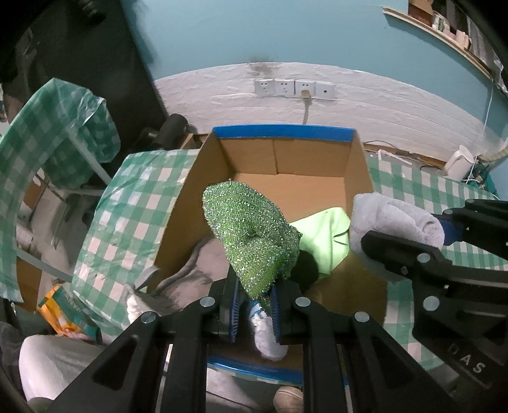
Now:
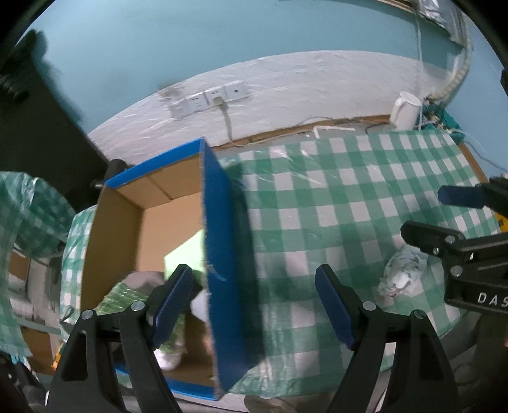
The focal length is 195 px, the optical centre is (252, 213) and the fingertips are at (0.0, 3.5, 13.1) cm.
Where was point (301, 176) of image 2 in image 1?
[400, 195]
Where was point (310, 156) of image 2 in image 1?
[406, 180]
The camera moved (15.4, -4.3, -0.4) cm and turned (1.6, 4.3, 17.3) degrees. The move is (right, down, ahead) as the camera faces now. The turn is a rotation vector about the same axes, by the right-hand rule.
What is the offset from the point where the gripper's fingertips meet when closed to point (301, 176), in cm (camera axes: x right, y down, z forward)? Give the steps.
Match in image 1: (400, 195)
Lens distortion: too large to triangulate
Depth ≈ 31.9 cm
Right of the camera ≈ 8.2 cm
Down from the camera ≈ -6.4 cm
From the fingertips = (right, down, depth) - fingertips = (8.2, -6.4, 31.9) - (0.0, 3.5, 13.1) = (8.2, -9.9, 18.8) cm
Between the fingers? no
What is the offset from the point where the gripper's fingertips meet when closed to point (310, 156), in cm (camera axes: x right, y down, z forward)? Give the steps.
Match in image 1: (406, 180)
Lens distortion: too large to triangulate
Depth ≈ 33.0 cm
Right of the camera ≈ 10.3 cm
Down from the camera ≈ -10.3 cm
From the fingertips = (right, down, depth) - fingertips = (10.3, -10.3, 33.0) - (0.0, 3.5, 13.1) = (10.3, -13.8, 19.9) cm
Between the fingers? no
